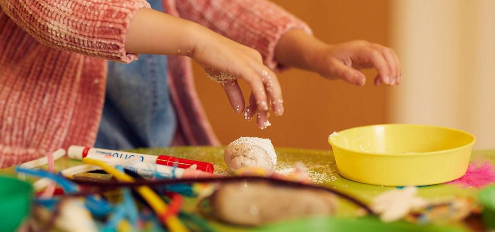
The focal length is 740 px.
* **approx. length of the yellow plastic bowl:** 12.3 cm
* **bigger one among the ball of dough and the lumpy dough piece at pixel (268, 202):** the lumpy dough piece
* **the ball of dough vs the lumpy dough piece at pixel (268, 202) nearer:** the lumpy dough piece
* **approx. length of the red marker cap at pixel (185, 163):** 5.4 cm
